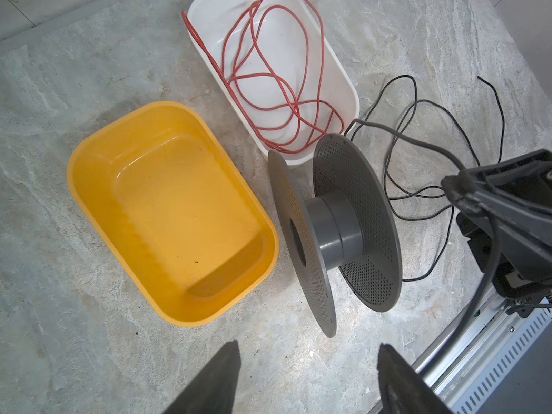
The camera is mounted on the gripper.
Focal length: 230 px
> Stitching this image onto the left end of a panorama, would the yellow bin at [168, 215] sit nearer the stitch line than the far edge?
No
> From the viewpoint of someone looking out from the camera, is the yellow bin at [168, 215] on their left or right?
Left
